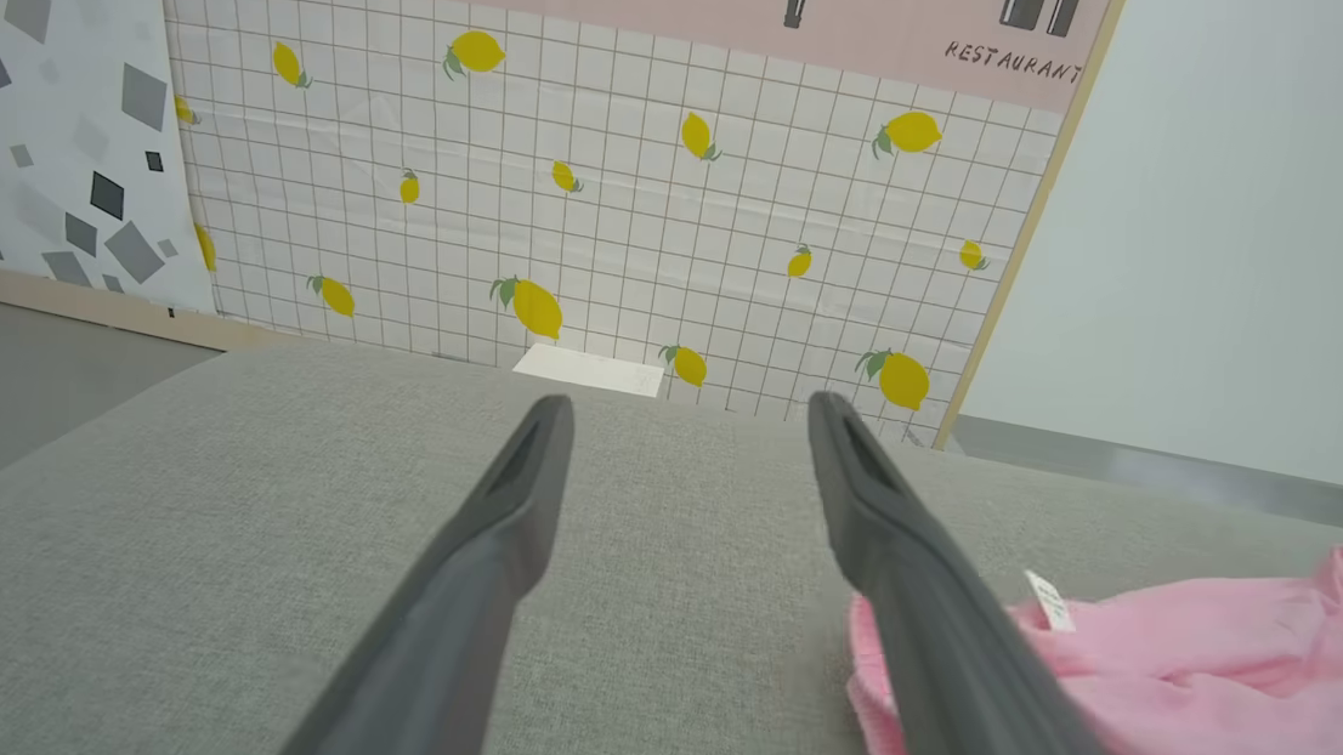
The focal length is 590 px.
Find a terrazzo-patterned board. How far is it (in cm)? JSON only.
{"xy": [39, 78], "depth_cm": 86.7}
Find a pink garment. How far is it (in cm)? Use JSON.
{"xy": [1253, 685], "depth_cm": 20.7}
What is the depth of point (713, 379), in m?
0.957
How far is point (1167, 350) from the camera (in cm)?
97.4
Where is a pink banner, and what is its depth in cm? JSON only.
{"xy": [967, 23], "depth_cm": 71.0}
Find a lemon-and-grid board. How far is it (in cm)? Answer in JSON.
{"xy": [470, 189], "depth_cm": 86.9}
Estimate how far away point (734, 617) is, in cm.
25.8
